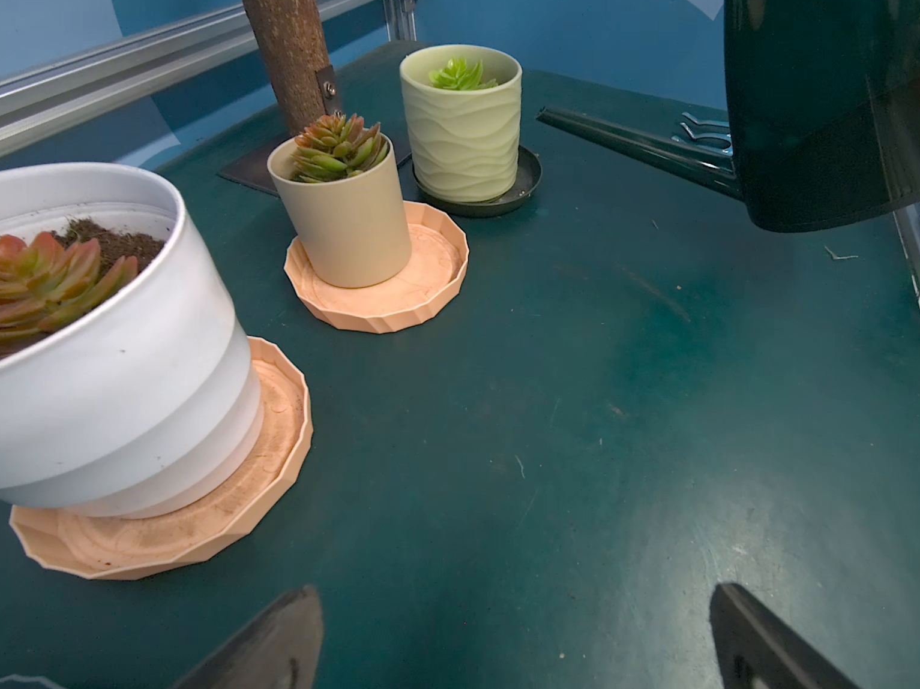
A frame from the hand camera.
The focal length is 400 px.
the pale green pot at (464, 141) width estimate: 0.100 m
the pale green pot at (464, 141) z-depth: 0.342 m
